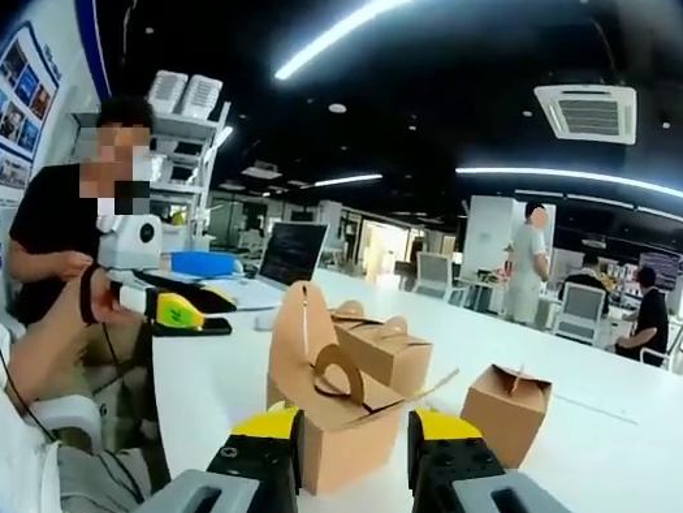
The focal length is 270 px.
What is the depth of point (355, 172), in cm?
496.1
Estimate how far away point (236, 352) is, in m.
0.436
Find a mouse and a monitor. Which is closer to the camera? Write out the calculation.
Mouse: at (266, 320), depth ≈ 58.2 cm
Monitor: at (294, 248), depth ≈ 90.6 cm
Compare the depths: 58.2 < 90.6
Closer: mouse
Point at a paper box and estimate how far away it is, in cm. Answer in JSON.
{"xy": [505, 404], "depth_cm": 23.5}
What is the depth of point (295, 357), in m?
0.264
